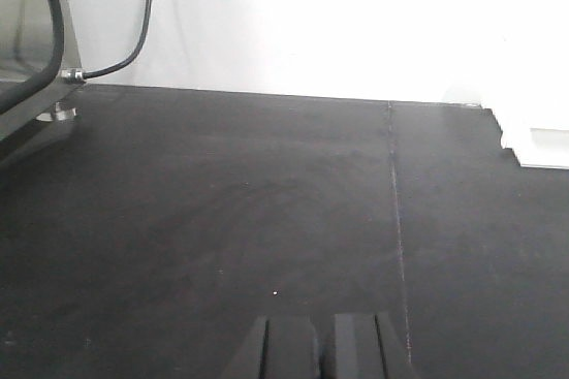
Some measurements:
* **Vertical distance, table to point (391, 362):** 17 cm
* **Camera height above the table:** 24 cm
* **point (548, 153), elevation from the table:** 2 cm
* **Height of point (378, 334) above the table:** 16 cm
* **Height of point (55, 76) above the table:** 6 cm
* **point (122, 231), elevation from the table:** 0 cm
